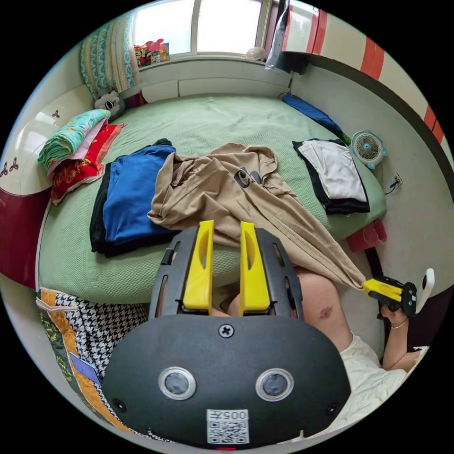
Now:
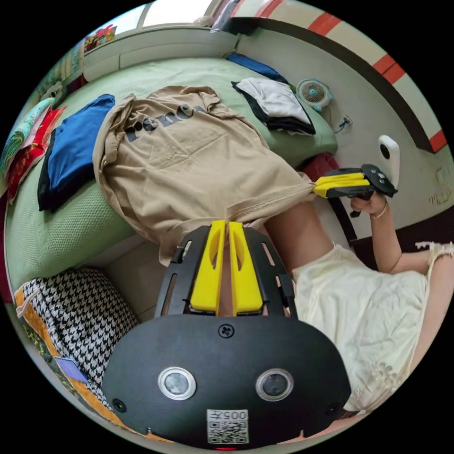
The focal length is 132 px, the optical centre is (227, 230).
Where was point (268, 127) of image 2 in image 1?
[326, 211]
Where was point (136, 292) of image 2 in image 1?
hidden
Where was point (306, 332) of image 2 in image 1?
on the gripper
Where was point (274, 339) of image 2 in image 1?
on the gripper
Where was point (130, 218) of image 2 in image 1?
hidden
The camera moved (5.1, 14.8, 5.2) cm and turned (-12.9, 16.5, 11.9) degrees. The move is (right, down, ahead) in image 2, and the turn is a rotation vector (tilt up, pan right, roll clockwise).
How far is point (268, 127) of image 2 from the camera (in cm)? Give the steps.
Match in image 1: (326, 211)
Lens distortion: too large to triangulate
Estimated depth ≈ 37.4 cm
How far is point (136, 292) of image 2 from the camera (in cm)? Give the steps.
Match in image 1: hidden, so can't triangulate
Estimated depth ≈ 53.1 cm
